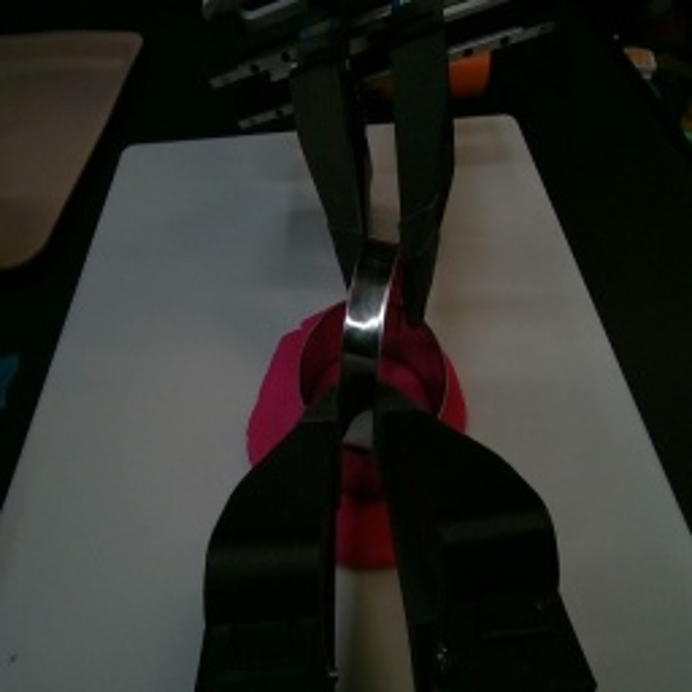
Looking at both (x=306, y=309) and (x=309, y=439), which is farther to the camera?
(x=306, y=309)

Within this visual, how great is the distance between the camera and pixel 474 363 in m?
0.172

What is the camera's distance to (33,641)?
13.2cm

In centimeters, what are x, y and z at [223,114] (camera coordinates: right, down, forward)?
(-7.9, -11.1, 26.8)

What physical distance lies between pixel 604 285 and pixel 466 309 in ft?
0.214

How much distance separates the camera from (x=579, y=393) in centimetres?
16.4

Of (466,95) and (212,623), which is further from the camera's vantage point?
(466,95)

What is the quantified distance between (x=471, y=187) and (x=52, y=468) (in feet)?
0.692

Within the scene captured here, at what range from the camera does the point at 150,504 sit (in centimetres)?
15.1

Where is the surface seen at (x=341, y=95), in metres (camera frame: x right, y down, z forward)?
(-0.002, -0.072, 0.161)

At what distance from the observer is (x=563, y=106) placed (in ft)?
0.828

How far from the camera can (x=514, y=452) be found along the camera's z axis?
15.4cm

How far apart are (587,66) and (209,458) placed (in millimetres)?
294

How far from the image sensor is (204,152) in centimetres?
24.7

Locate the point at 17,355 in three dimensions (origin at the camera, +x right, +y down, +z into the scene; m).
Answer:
(-0.147, 0.003, 0.186)

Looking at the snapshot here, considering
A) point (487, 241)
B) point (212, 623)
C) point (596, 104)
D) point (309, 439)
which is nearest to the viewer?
point (212, 623)

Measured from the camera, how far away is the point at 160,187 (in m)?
0.233

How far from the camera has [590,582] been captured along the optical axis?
13.4 cm

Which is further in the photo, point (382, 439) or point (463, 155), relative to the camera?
point (463, 155)

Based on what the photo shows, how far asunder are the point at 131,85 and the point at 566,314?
29.3cm

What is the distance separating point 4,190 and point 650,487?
0.328 metres

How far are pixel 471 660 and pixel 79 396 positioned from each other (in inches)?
6.79

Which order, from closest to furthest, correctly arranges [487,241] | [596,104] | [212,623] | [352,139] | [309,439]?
[212,623]
[309,439]
[352,139]
[487,241]
[596,104]
